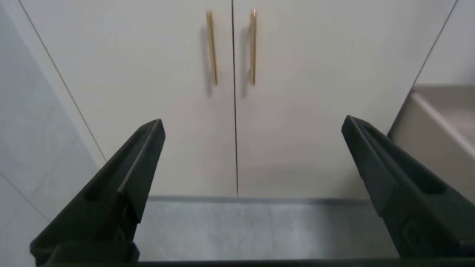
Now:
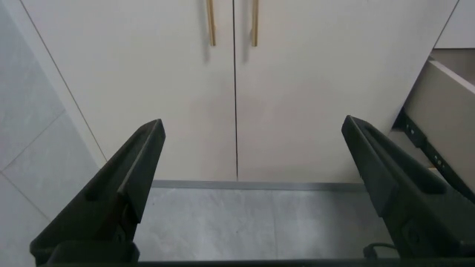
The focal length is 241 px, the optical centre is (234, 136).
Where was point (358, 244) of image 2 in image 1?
[350, 256]
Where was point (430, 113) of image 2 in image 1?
[413, 140]
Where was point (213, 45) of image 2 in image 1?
[215, 83]
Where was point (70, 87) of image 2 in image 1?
[83, 115]
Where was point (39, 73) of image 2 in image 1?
[55, 104]
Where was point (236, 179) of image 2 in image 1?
[236, 195]
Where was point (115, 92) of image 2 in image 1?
[124, 120]
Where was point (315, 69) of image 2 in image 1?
[309, 100]
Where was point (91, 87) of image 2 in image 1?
[102, 115]
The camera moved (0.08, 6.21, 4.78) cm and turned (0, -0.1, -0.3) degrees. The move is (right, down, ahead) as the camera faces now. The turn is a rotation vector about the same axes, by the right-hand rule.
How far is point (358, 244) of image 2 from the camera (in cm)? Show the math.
Match in image 1: (350, 256)
Lens distortion: small
With the camera's turn undone = (350, 256) rotated by (0, 0.1, 0.3) degrees = (350, 257)
Shift in y = 257 - 244 = 13 px
Pixels from centre = 257 - 136 = 121 px
Depth = (focal length * move down - pixels from centre * move ahead) / shift = (241 * 6.21 - 121 * 4.78) / 13 = (1496.61 - 578.38) / 13 = 918.23 / 13 = 70.6 cm
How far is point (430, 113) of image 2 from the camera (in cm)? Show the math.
Match in image 1: (413, 140)
Lens distortion: too large to triangulate
Depth by eye ~ 50.2 cm
